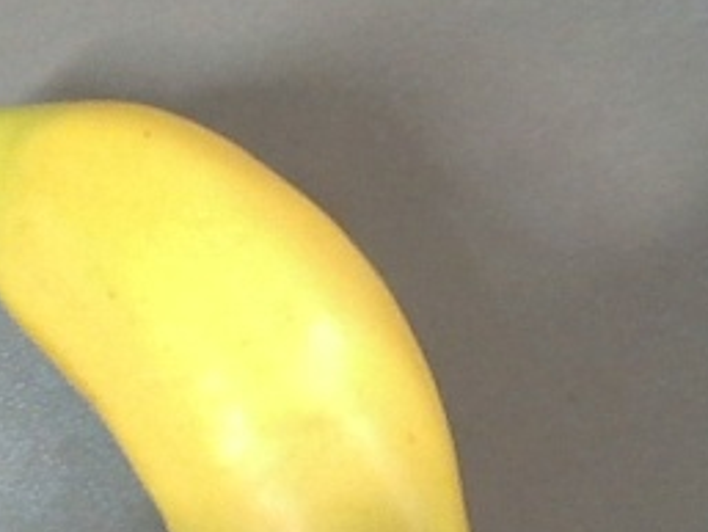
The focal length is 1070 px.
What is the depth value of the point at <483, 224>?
around 0.194 m
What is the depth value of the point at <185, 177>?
around 0.132 m
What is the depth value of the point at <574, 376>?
around 0.195 m
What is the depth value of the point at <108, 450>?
around 0.201 m
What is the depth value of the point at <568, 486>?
around 0.196 m
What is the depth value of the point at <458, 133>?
around 0.193 m
